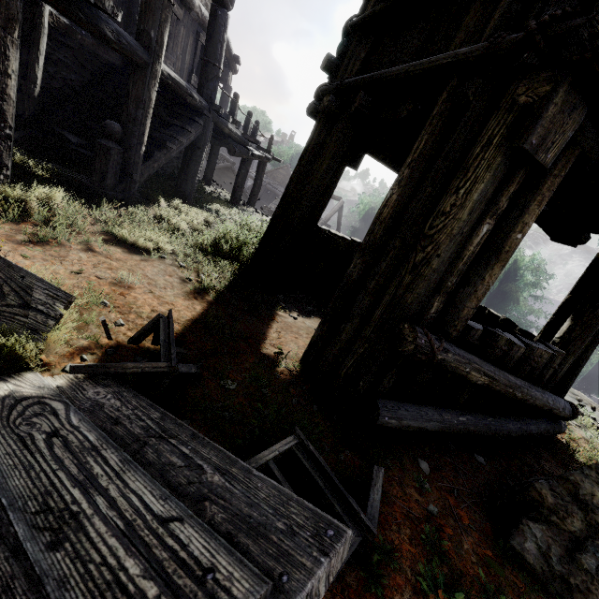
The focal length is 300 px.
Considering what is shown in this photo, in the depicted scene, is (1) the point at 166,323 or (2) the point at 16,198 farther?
(2) the point at 16,198

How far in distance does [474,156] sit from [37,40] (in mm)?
7219

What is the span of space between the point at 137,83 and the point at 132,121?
56cm

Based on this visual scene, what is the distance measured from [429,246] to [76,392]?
2.42 meters

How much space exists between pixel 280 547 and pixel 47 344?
71.8 inches

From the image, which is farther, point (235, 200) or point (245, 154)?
point (235, 200)

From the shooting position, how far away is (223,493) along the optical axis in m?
1.09

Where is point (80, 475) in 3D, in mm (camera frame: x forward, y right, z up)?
(949, -692, -559)

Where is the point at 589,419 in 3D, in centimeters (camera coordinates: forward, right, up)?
(540, 523, -217)

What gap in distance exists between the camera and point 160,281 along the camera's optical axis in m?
3.43

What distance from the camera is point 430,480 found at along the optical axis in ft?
7.70

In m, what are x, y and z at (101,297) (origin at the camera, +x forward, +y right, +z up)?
(2.57, -1.70, 0.02)

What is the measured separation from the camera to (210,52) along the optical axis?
6598 mm

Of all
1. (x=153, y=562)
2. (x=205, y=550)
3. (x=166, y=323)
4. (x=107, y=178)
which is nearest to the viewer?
(x=153, y=562)

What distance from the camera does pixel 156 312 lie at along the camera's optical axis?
283cm

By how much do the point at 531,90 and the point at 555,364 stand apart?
2.85m

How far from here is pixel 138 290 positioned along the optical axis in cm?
304

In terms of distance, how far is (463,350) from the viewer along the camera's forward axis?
253 centimetres

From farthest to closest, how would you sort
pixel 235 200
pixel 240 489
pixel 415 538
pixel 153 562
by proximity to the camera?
pixel 235 200 > pixel 415 538 > pixel 240 489 > pixel 153 562

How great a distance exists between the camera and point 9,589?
59 centimetres

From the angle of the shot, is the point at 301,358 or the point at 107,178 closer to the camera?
the point at 301,358

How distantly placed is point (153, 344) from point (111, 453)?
1371 millimetres

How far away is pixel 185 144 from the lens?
670 centimetres
